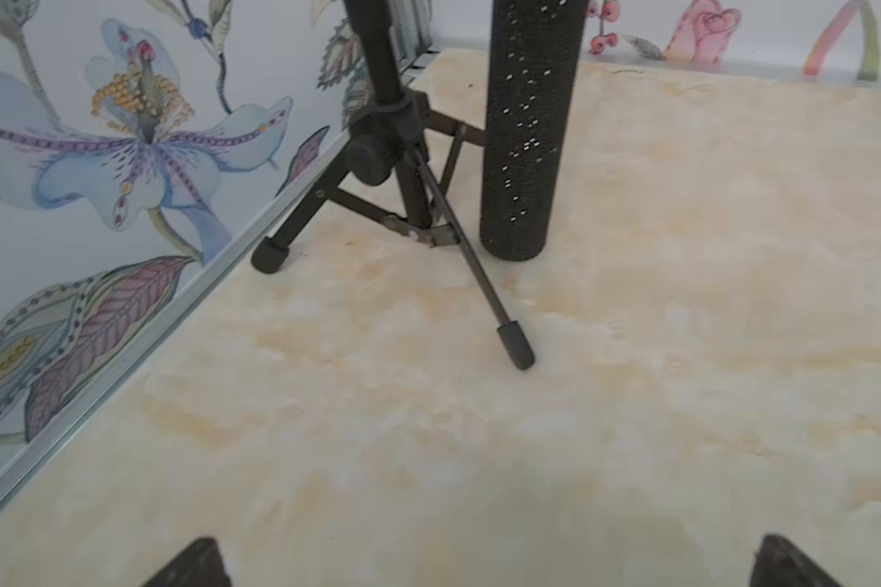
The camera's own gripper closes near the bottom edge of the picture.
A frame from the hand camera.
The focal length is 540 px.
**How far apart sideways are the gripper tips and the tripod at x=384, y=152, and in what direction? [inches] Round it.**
left by 2

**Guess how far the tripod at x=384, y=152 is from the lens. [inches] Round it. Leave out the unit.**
10

